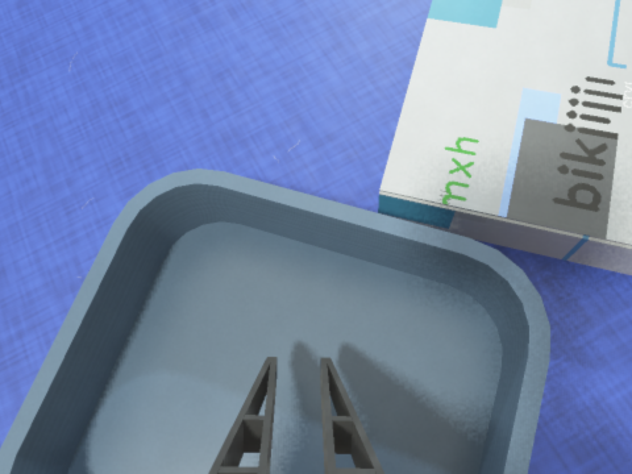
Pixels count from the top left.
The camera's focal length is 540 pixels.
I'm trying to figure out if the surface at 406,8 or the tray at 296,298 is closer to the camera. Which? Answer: tray at 296,298
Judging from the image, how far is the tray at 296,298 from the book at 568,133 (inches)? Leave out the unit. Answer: 4.2
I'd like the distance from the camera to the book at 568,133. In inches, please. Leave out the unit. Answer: 7.2
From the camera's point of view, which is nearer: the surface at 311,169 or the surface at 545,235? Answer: surface at 545,235
